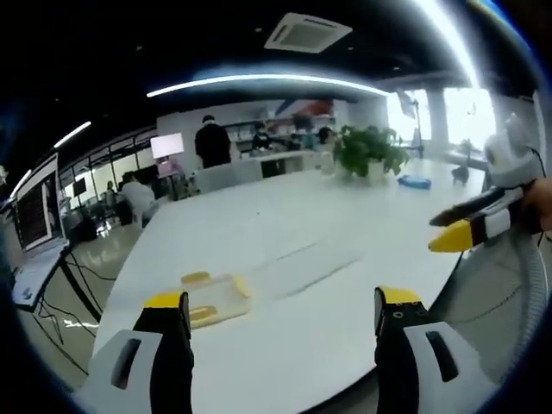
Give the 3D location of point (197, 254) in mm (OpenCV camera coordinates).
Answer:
(-224, 124, 439)

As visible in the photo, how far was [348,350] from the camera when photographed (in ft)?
0.548

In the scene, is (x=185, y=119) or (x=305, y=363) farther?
(x=185, y=119)

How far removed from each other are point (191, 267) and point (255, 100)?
528.9 cm

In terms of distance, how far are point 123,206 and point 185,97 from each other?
2.948 metres

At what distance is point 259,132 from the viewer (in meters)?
4.143

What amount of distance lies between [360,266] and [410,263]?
4.38 inches

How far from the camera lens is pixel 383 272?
0.287m

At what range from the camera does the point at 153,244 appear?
517mm

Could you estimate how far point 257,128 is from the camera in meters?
4.755

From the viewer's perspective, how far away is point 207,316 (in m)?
0.230

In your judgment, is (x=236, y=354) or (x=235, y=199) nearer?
(x=236, y=354)

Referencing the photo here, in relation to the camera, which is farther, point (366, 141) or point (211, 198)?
point (211, 198)

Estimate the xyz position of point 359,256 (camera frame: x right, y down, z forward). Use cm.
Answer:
(16.2, 10.2, 34.7)

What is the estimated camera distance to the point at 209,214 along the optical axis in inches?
28.53

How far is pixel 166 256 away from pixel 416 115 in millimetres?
2714

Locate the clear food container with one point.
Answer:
(211,297)

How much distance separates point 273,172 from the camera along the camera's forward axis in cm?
404.0
